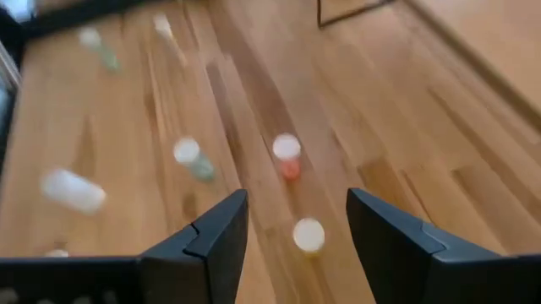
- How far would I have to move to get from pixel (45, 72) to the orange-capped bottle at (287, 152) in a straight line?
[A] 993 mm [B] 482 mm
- B
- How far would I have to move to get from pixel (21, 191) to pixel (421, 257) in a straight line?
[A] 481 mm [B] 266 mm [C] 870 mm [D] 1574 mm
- A
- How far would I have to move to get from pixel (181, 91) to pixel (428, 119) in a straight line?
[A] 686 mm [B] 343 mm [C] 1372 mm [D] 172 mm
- B
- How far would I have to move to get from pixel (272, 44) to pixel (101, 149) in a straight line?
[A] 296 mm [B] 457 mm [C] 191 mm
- A
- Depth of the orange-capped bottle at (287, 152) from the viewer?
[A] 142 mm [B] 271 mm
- B
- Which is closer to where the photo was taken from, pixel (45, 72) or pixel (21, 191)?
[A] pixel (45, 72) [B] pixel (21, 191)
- B
